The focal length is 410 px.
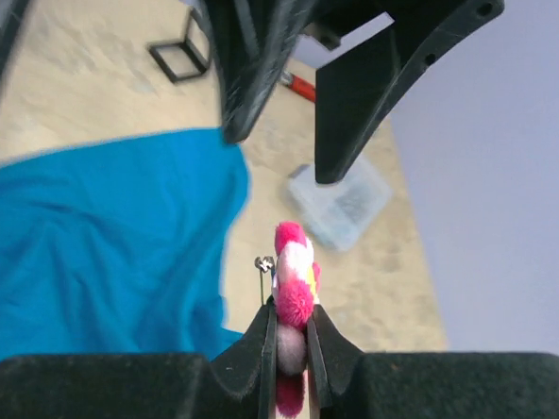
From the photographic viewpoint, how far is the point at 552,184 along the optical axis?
61.9cm

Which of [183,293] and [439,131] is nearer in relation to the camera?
[183,293]

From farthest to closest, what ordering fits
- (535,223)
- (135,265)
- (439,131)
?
(439,131), (535,223), (135,265)

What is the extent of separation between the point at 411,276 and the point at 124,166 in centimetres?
51.6

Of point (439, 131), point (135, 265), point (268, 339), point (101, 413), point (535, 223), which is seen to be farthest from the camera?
point (439, 131)

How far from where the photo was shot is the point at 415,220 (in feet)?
2.72

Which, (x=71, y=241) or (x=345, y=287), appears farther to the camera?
(x=345, y=287)

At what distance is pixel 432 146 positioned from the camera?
2.739 ft

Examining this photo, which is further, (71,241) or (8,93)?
(8,93)

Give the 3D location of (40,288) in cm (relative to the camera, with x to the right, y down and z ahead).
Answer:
(-22.7, 7.5, 39.8)

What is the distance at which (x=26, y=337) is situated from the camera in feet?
1.23

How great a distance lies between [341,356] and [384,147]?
0.84 meters

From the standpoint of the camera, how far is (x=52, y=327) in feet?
1.28

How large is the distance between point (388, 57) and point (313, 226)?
435mm

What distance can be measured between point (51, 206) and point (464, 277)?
0.64 m

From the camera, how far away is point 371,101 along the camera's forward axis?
20.4 cm

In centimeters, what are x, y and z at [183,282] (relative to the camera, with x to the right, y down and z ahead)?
(-10.0, 7.7, 43.4)

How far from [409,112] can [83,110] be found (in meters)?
0.67

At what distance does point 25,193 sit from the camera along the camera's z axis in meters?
0.43

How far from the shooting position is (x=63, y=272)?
0.41 m

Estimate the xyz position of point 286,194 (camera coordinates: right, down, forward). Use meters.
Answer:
(0.012, -0.023, 0.649)

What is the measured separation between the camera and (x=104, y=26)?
0.60 metres

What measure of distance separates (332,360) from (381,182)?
2.224 feet
